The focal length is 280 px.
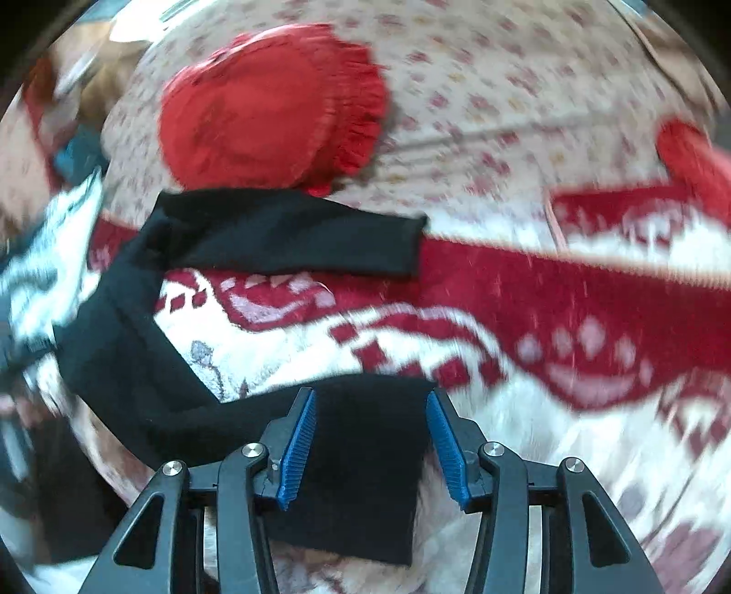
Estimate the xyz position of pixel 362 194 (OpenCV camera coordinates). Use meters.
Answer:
(-0.007, -0.193, 0.390)

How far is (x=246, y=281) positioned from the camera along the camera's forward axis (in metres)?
0.24

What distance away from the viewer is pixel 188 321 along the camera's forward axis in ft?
0.72

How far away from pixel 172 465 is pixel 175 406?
130 millimetres

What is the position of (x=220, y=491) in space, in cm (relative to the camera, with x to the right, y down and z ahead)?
(-3.9, 4.5, 5.8)

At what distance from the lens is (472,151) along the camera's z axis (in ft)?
1.09

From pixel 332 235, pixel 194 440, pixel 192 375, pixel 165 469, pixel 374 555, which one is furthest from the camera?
pixel 332 235

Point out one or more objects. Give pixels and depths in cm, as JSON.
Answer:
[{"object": "pants", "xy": [283, 238], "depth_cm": 24.7}]

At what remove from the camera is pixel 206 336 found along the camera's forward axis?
0.20 meters

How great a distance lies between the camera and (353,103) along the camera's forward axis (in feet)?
0.95

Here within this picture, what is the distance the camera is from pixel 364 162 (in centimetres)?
35.9

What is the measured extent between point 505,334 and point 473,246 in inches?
3.53

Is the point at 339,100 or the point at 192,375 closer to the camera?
the point at 192,375

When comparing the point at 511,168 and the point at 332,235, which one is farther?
the point at 511,168

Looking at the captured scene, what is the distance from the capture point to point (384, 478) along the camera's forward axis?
0.428 ft

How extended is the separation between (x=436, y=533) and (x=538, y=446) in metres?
0.08

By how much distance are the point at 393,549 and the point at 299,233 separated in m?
0.26

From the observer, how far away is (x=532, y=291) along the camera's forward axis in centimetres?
18.7
